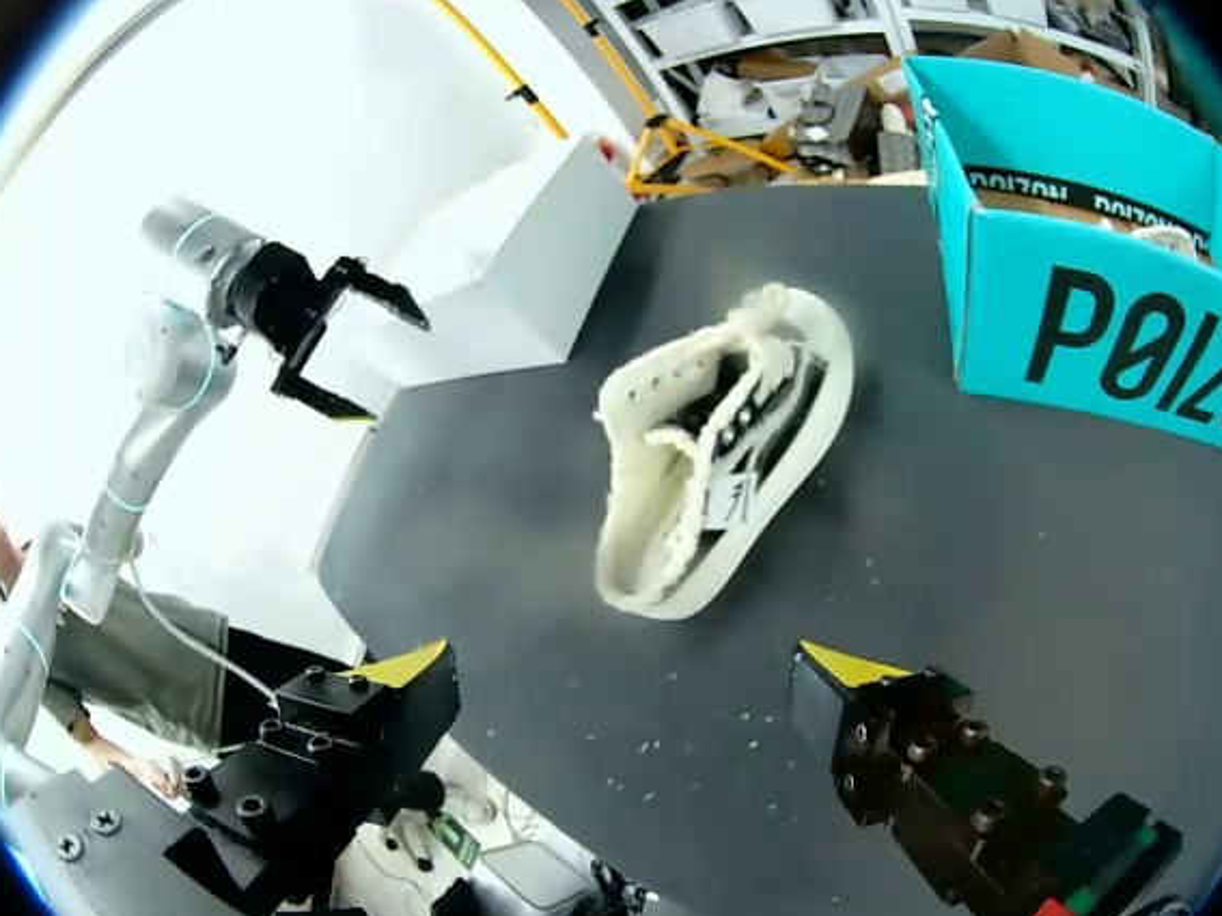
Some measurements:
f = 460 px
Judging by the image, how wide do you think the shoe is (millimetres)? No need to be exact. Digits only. 141
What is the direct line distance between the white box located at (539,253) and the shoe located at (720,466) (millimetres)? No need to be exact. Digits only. 328
